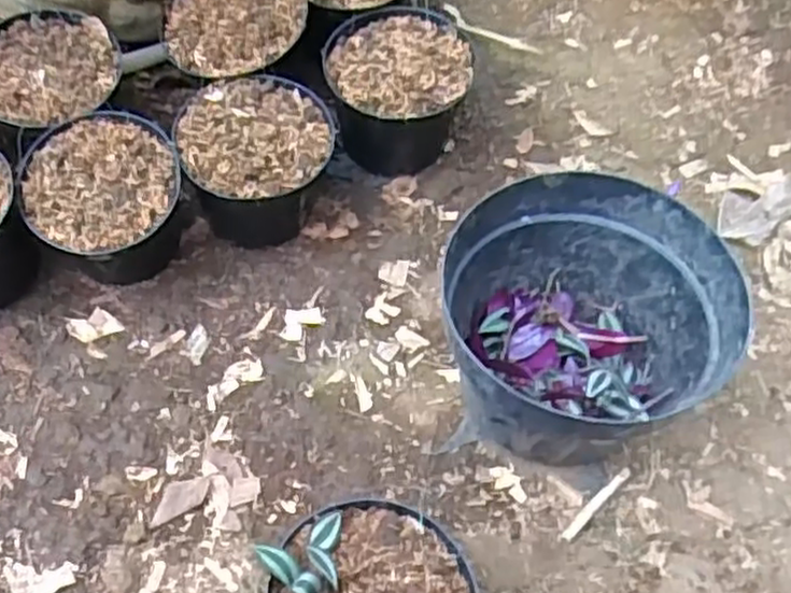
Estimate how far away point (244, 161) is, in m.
0.723
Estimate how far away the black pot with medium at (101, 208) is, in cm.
76.8
